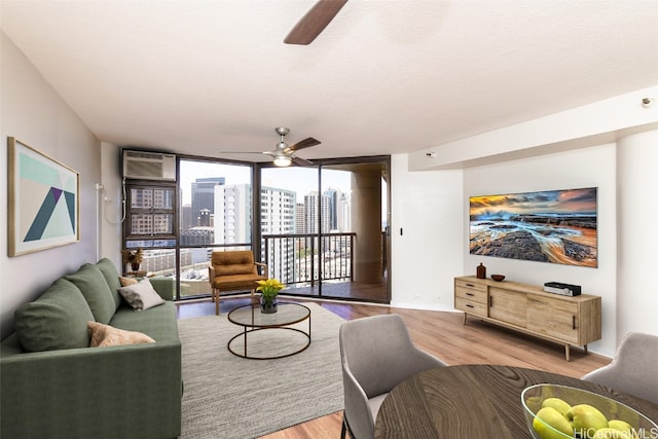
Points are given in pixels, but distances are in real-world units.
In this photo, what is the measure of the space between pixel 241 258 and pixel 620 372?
4.62 metres

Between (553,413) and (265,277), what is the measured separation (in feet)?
14.2

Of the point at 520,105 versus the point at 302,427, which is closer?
the point at 302,427

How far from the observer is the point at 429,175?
490cm

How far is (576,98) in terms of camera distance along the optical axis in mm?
2697

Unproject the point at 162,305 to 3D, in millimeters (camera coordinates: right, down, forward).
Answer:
(-1748, 909, 3342)

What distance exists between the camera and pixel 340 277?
596 cm

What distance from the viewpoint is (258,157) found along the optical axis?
5.26 meters

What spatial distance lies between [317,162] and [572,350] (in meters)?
4.20

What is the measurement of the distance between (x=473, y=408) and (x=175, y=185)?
5137 millimetres

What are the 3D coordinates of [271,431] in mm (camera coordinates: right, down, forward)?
(-367, 1362, 2041)

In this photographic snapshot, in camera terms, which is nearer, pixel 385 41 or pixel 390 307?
pixel 385 41

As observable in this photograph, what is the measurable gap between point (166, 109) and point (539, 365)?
14.1ft

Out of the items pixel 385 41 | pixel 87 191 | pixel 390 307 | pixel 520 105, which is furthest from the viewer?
pixel 390 307

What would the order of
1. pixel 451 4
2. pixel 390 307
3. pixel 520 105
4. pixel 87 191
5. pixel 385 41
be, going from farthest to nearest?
1. pixel 390 307
2. pixel 87 191
3. pixel 520 105
4. pixel 385 41
5. pixel 451 4

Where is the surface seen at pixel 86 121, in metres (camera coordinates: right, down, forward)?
(-2.64, -1.06, 3.46)

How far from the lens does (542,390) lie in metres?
1.09

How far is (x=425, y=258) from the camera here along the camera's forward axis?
4.93 m

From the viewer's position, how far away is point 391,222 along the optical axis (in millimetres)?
5113

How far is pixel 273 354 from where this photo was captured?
3197 millimetres

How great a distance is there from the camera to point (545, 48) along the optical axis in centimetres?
196

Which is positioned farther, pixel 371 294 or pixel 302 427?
pixel 371 294

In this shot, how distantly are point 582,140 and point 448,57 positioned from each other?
190cm
